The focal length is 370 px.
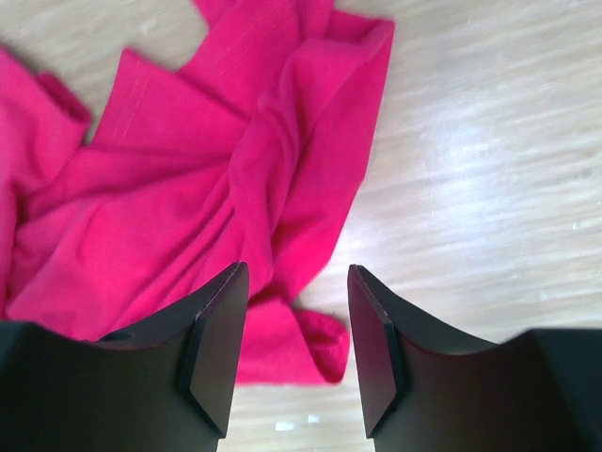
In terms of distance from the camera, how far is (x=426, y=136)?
239 mm

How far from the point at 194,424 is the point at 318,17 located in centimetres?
22.3

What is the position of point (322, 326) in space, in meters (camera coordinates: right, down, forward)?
(0.016, 0.080, 0.292)

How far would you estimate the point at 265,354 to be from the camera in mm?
285

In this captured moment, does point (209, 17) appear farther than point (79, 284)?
No

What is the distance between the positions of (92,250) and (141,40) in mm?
163

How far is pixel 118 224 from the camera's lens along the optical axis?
27.8 centimetres

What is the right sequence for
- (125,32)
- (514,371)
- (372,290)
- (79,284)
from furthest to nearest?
(79,284), (125,32), (372,290), (514,371)

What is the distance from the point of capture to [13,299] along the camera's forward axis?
1.031ft

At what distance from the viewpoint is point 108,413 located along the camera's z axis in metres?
0.05

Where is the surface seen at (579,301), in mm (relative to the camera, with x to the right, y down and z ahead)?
(199, 55, 261)

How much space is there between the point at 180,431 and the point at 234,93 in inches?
8.37

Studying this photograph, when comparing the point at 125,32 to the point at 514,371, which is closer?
the point at 514,371

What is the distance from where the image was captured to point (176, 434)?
73 mm

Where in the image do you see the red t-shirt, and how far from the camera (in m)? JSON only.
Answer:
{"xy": [188, 208], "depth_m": 0.266}

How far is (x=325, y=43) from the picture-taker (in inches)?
8.42

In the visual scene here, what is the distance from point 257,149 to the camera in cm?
22.6

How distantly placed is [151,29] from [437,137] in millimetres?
201
